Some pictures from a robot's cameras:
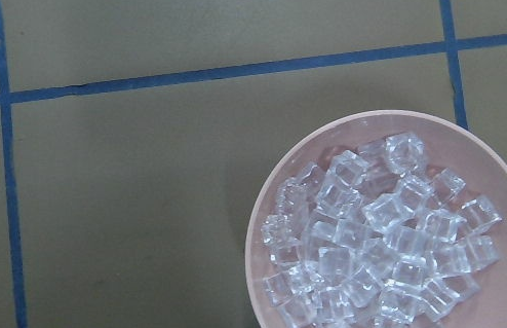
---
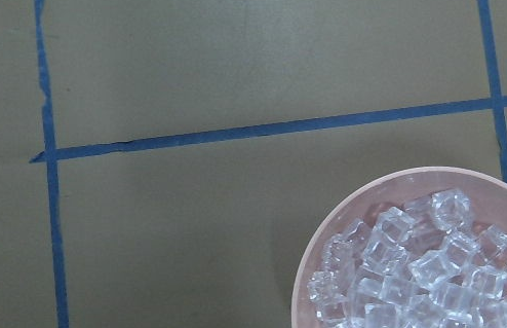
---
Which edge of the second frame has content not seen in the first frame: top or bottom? Top.
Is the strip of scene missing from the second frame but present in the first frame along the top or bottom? Bottom.
